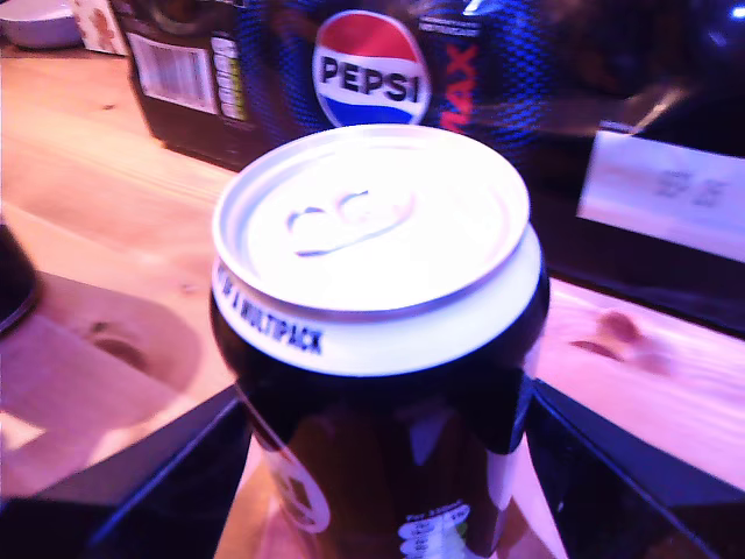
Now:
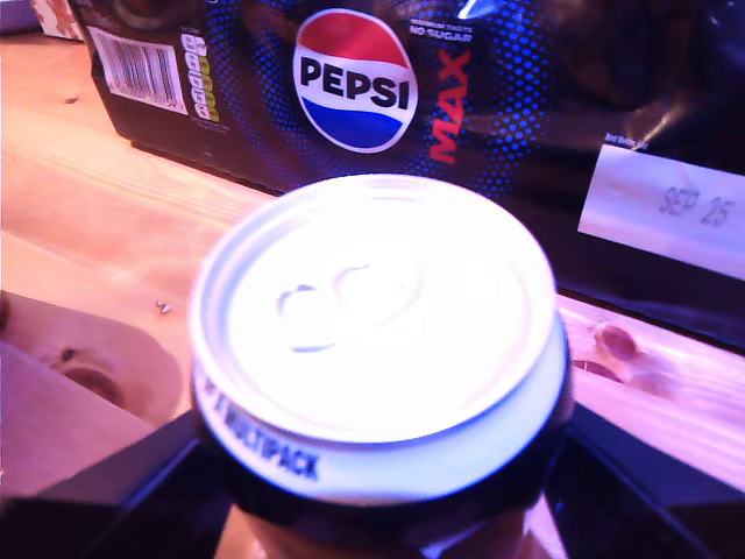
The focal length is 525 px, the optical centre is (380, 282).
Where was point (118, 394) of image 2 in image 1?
[144, 362]
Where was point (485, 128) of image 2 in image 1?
[489, 119]
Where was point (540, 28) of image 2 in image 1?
[540, 24]
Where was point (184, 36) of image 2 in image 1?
[214, 40]
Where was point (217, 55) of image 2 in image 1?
[244, 56]
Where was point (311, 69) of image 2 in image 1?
[330, 67]
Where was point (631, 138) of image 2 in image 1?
[626, 123]
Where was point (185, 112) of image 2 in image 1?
[213, 111]
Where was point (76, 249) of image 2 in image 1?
[109, 236]
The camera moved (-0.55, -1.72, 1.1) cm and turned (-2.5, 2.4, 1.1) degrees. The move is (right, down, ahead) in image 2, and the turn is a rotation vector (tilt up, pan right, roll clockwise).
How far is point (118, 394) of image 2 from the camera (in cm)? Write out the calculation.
Same point in image 1: (144, 362)
Lens distortion: small
Without the rotation = (144, 362) rotated by (2.5, -2.4, -1.1) degrees = (120, 345)
Shift in y = 345 - 394 = -49 px
Pixels from centre = 345 - 282 = 63 px
Depth = (focal length × move down - pixels from centre × move ahead) / shift = (525 × (-1.72) - 63 × 1.1) / (-49) = (-903 - 69.3) / (-49) = -972.3 / (-49) = 19.8 cm
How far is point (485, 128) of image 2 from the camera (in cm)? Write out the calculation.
Same point in image 1: (489, 119)
Lens distortion: small
Without the rotation = (489, 119) rotated by (2.5, -2.4, -1.1) degrees = (464, 93)
Shift in y = 93 - 128 = -35 px
Pixels from centre = 93 - 282 = -189 px
Depth = (focal length × move down - pixels from centre × move ahead) / shift = (525 × (-1.72) - (-189) × 1.1) / (-35) = (-903 - (-207.9)) / (-35) = -695.1 / (-35) = 19.9 cm
